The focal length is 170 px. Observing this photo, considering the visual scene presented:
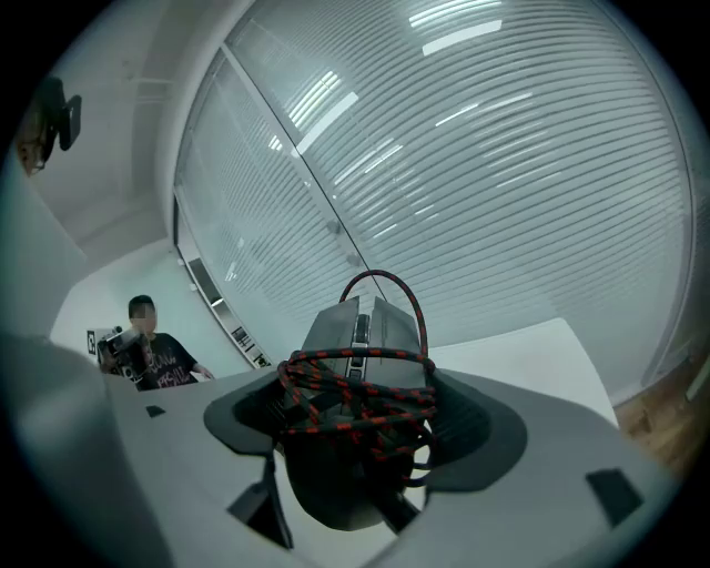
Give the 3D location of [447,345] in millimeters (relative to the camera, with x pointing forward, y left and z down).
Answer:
(466, -286, 196)

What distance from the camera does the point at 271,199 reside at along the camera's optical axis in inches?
21.23

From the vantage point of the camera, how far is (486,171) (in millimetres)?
263

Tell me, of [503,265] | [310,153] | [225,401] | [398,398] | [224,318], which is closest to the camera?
[225,401]

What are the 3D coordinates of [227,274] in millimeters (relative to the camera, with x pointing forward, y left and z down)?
(950, 845, -53)

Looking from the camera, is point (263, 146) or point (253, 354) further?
point (253, 354)

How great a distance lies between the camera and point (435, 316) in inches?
18.16

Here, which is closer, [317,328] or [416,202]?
[317,328]

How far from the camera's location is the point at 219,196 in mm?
678

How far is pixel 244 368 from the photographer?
6.118 ft

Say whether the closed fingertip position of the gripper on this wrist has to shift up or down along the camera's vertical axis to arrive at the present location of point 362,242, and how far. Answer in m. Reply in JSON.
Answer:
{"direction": "up", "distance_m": 0.166}

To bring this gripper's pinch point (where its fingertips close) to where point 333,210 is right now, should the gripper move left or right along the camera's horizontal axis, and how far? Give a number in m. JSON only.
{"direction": "left", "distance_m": 0.057}

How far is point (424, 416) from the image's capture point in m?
0.07

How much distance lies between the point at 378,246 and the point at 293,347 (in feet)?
2.73

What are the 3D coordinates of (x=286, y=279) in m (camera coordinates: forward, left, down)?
(0.683, 0.294, -0.015)

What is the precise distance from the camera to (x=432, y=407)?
7.8cm

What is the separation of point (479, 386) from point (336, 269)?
510 mm

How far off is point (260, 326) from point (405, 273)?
3.438ft

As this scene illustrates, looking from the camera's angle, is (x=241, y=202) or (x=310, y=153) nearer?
(x=310, y=153)

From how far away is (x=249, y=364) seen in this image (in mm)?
1925

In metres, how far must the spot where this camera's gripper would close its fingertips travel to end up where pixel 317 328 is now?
0.03

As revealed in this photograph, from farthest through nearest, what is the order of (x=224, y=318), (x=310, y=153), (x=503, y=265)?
(x=224, y=318)
(x=310, y=153)
(x=503, y=265)

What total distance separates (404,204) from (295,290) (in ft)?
1.75

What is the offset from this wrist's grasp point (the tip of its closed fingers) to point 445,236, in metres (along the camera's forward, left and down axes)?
(0.258, -0.220, -0.162)

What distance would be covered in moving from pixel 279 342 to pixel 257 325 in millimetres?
208

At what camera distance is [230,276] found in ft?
3.12

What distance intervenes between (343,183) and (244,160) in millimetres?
486
